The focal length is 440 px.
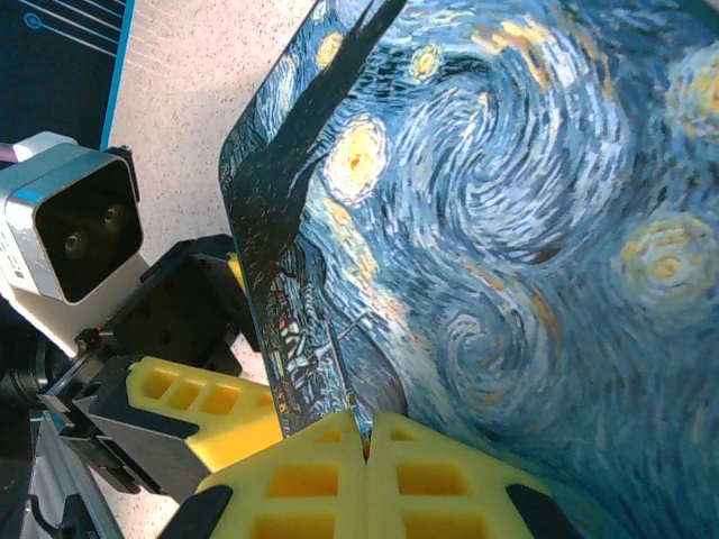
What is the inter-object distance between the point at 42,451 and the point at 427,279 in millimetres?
741

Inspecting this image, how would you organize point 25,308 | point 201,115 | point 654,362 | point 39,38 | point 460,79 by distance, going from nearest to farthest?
point 654,362, point 460,79, point 25,308, point 201,115, point 39,38

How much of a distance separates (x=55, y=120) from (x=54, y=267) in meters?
0.593

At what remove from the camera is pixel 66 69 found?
0.593 meters

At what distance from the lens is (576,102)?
3.04 inches

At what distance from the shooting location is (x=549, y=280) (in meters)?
0.077

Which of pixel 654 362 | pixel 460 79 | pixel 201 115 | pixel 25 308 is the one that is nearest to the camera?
pixel 654 362

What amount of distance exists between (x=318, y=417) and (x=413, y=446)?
45 mm

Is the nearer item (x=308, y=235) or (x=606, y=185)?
(x=606, y=185)

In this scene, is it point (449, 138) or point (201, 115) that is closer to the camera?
point (449, 138)

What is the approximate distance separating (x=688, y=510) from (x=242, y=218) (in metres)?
0.138

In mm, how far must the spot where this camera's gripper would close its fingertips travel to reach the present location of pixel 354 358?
21

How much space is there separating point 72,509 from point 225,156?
483 millimetres

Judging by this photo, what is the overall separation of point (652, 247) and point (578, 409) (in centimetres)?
2.8

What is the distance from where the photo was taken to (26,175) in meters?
0.141

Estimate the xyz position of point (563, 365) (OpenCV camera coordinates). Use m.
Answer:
(0.034, 0.015, 0.074)

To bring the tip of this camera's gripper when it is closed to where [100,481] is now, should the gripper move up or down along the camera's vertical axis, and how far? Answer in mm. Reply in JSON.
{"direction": "down", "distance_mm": 174}

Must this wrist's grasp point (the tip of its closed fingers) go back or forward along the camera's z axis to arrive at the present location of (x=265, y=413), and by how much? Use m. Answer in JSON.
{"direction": "forward", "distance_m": 0.045}

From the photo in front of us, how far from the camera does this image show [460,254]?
0.091 m

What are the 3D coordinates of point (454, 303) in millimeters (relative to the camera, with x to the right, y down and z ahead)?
(19, 6, 90)

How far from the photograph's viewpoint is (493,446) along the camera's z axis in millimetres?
81

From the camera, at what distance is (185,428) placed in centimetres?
13.3

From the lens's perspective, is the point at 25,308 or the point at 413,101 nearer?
the point at 413,101

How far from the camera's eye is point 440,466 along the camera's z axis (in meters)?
0.072

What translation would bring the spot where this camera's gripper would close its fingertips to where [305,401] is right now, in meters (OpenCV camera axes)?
(-0.017, 0.000, 0.027)

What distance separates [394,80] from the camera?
10.7 cm

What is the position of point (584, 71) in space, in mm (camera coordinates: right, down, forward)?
(39, -36, 77)
